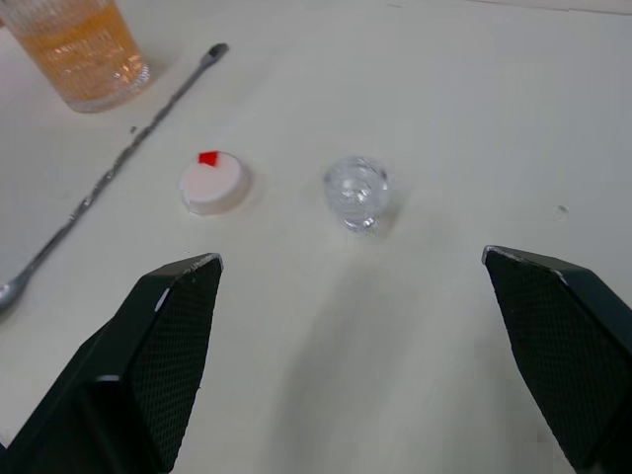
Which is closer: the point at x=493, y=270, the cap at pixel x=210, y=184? point at x=493, y=270
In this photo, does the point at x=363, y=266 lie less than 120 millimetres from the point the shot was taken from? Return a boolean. false
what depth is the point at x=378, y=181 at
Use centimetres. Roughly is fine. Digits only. 19
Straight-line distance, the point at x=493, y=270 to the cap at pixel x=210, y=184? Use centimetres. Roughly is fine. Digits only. 16
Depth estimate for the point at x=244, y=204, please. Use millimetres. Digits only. 208
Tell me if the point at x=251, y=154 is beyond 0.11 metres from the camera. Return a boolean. true
